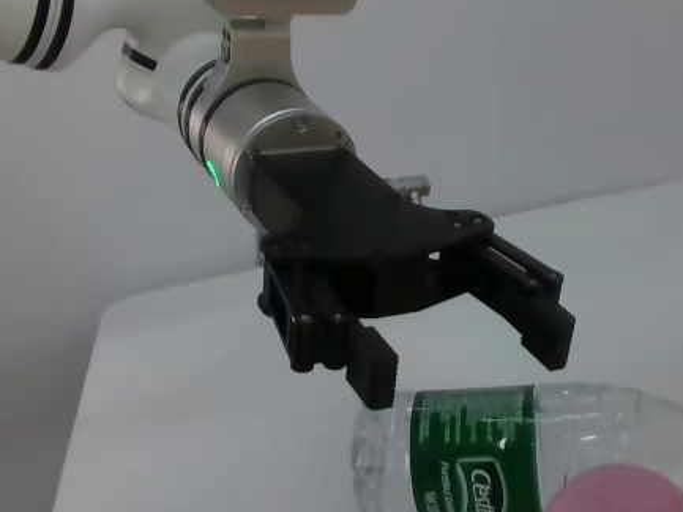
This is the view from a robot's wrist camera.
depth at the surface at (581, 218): 83 cm
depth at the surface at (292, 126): 37 cm
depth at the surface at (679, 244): 73 cm
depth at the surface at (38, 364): 87 cm
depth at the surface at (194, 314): 77 cm
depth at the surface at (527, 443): 40 cm
